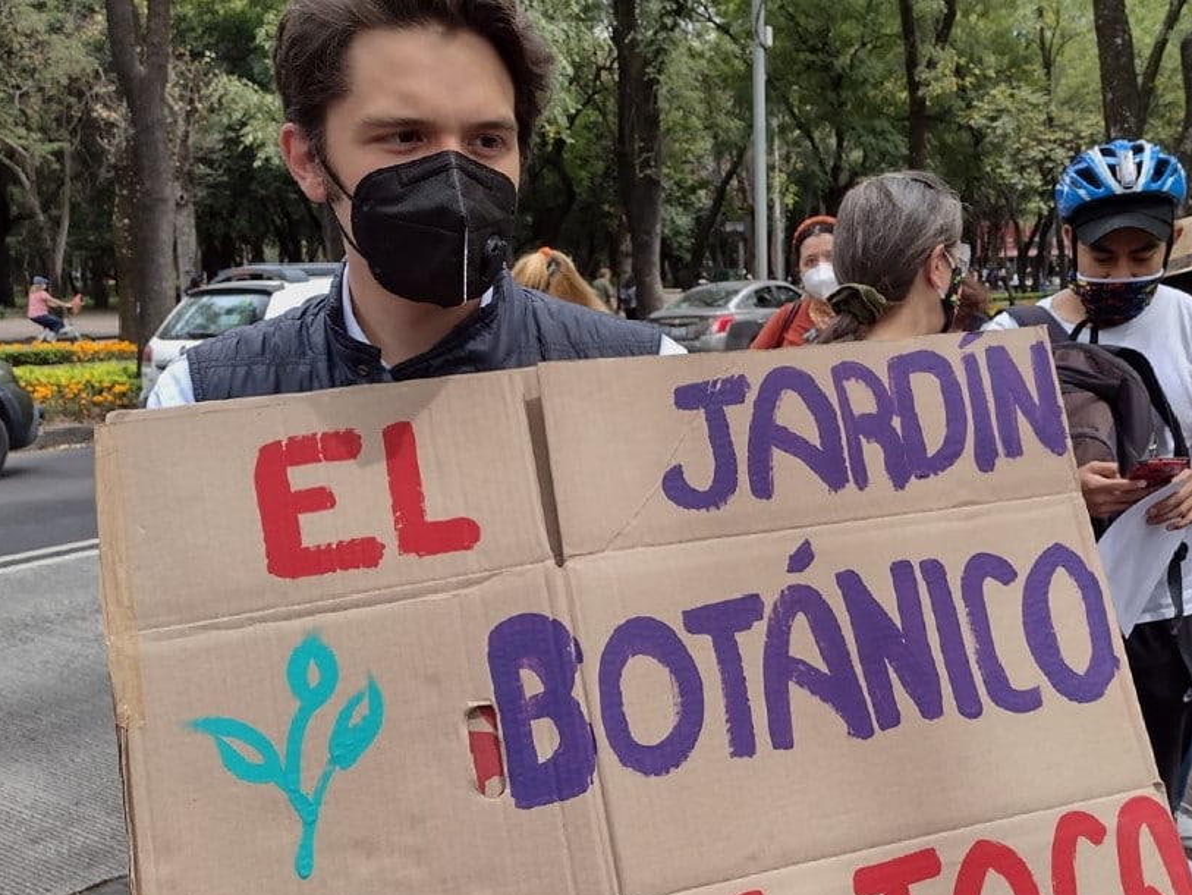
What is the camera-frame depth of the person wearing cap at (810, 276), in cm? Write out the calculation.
Opposite edges: (833, 217), (782, 348)
True span across the view ≈ 42.0 cm
Span in pixels = sqrt((833 - 782)^2 + (348 - 217)^2) = 141 px
Focal length ≈ 1340 px
Distance from the camera = focal length * true span / span in pixels = 1340 * 42.0 / 141 = 399.1 cm
